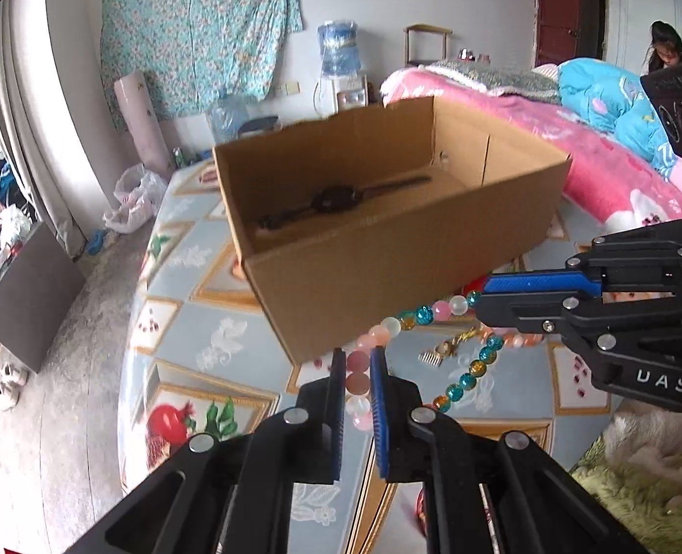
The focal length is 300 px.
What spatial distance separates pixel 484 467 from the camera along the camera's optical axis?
0.192 ft

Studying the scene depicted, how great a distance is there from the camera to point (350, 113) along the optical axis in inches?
13.32

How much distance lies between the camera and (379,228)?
0.165 metres

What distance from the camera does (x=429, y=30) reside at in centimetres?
164.7

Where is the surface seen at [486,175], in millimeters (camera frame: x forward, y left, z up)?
(333, -181, 128)

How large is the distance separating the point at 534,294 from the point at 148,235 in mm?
1568

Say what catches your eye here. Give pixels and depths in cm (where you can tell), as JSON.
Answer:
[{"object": "bead string", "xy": [424, 313]}, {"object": "pink bedspread", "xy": [600, 161], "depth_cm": 36.4}, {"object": "person", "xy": [664, 52]}, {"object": "black wristwatch", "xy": [348, 198], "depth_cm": 35.9}, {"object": "open cardboard box", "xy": [391, 269], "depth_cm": 19.4}]

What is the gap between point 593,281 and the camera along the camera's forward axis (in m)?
0.097

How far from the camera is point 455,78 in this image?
0.731 m

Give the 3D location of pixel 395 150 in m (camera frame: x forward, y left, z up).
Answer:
(0.392, -0.075, 0.176)

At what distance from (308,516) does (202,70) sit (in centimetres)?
216.3

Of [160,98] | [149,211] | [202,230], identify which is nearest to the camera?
[202,230]

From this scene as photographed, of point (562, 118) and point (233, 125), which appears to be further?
point (233, 125)

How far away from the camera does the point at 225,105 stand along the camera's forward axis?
61.38 inches

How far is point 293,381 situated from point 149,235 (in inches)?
55.28

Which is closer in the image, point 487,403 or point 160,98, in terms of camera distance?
point 487,403

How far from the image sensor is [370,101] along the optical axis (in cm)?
194.3

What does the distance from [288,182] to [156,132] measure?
174.3 cm
